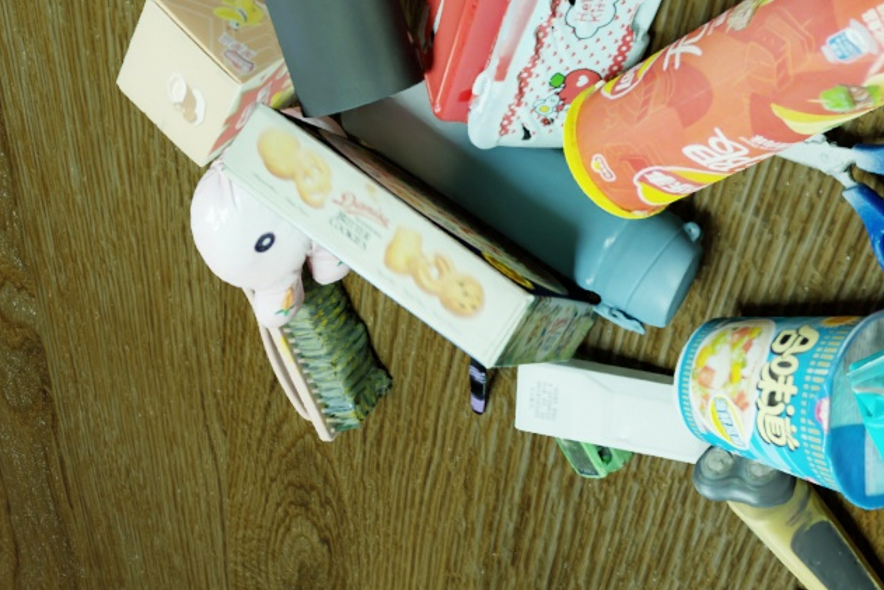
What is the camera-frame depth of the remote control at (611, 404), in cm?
77.9
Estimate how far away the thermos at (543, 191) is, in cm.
71.9
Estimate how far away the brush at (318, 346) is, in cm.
94.0
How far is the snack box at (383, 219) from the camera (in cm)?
72.1
